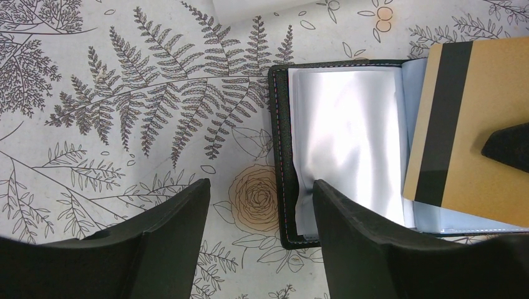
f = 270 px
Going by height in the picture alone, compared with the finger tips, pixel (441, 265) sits lower.
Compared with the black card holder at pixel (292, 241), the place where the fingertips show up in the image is higher.
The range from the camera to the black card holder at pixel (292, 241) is 153 mm.
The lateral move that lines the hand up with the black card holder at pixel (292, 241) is 18 mm right.
